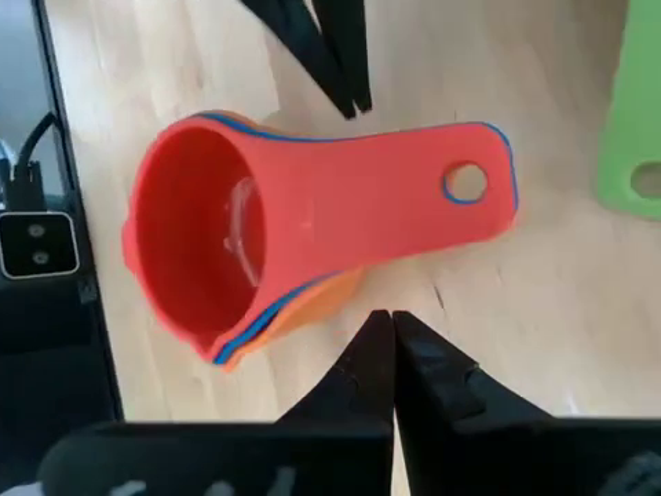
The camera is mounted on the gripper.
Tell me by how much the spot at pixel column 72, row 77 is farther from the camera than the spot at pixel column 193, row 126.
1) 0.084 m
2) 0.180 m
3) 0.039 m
2) 0.180 m
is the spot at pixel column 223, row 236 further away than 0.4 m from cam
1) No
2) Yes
1) No
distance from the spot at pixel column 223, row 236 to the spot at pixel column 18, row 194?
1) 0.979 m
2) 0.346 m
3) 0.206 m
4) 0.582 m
3) 0.206 m
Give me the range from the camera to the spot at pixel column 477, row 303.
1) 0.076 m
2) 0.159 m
2) 0.159 m
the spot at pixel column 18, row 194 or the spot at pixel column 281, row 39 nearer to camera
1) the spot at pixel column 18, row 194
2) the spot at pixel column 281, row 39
2) the spot at pixel column 281, row 39
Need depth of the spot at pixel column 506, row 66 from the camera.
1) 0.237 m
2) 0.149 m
2) 0.149 m
